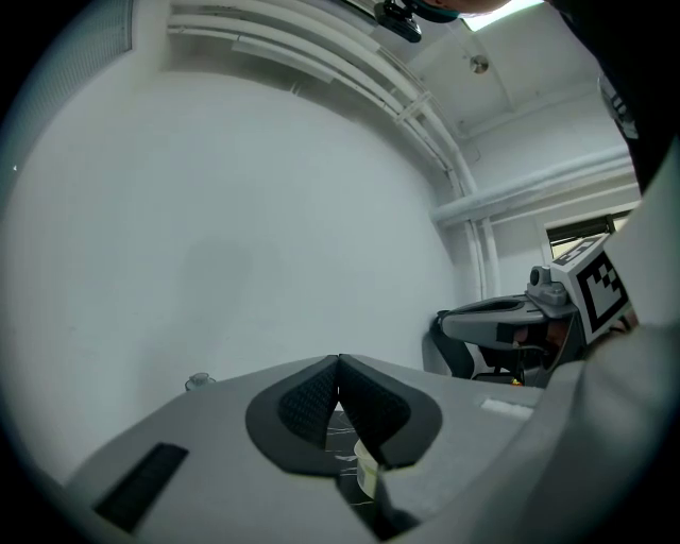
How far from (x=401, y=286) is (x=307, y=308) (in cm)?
68.5

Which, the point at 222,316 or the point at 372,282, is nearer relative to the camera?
the point at 222,316

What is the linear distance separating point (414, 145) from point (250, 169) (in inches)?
84.82

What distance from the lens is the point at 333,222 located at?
2.742 feet

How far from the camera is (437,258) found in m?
1.445

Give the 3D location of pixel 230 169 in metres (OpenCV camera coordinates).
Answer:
(-0.490, -0.466, 0.565)

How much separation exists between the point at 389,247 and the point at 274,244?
74.3 centimetres

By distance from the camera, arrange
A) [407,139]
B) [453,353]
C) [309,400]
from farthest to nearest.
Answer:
[407,139], [453,353], [309,400]

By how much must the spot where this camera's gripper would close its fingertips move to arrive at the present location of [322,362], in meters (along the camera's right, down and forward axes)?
(-0.019, 0.005, -0.014)

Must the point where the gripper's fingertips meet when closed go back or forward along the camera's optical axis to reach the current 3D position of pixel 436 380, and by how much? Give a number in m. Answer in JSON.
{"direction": "back", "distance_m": 0.052}

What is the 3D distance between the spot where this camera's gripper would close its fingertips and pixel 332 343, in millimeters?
678

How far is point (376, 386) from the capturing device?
6.7cm

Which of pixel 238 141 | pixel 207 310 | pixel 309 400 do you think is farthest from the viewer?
pixel 238 141

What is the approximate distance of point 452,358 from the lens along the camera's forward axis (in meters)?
1.018

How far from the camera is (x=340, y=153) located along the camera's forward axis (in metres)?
0.961

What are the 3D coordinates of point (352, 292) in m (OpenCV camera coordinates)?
(0.068, 0.105, 0.836)

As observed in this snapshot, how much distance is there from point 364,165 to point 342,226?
625 millimetres

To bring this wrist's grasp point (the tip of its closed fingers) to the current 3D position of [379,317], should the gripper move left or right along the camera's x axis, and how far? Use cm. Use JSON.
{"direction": "right", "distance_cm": 23.3}

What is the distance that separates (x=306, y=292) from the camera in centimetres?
70.0

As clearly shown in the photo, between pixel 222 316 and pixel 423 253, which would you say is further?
pixel 423 253

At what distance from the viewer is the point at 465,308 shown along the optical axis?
0.170m

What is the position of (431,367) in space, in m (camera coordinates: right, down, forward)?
(0.803, 0.819, 1.163)

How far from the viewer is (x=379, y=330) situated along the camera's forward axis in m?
0.903

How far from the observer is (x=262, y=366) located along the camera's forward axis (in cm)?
54.1

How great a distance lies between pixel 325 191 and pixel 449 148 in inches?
64.81

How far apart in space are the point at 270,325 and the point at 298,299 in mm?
159

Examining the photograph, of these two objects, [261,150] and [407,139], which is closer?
[261,150]
